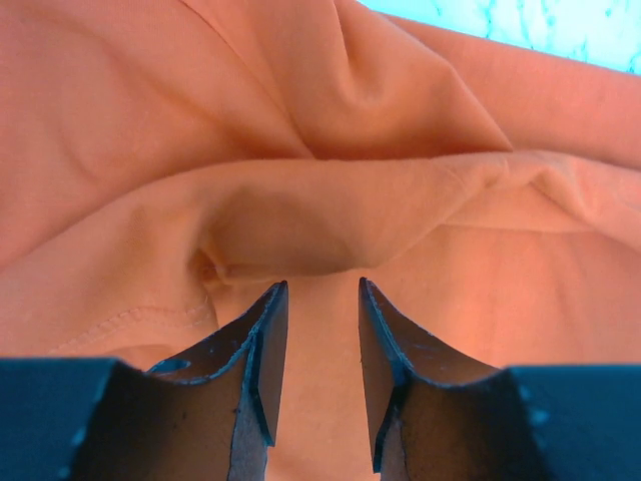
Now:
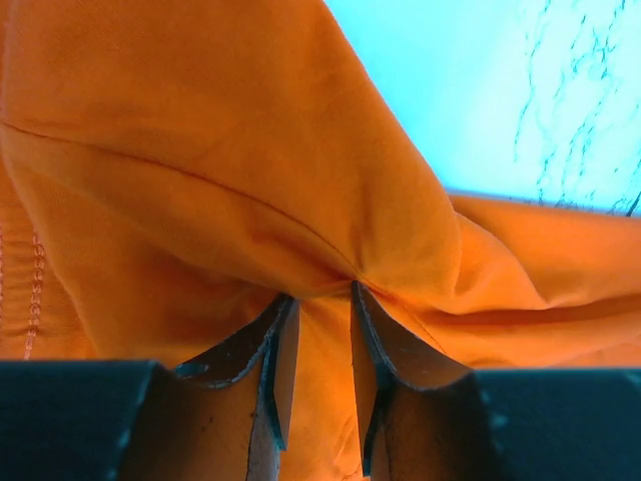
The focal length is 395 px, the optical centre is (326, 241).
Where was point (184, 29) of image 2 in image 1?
out of view
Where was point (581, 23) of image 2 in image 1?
out of view
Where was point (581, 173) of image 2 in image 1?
[550, 22]
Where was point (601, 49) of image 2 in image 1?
out of view
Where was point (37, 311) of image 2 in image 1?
out of view
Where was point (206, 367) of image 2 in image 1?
on the gripper
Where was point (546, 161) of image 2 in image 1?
[486, 11]
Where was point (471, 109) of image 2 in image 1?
out of view
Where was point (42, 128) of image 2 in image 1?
out of view
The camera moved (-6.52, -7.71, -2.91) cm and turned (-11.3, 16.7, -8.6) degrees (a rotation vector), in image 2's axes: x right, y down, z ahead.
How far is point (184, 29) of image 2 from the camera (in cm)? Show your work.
Same point in image 1: out of view, so can't triangulate
Depth ~ 9.8 cm
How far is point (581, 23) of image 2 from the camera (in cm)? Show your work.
Same point in image 1: out of view, so can't triangulate
Depth ~ 14.9 cm
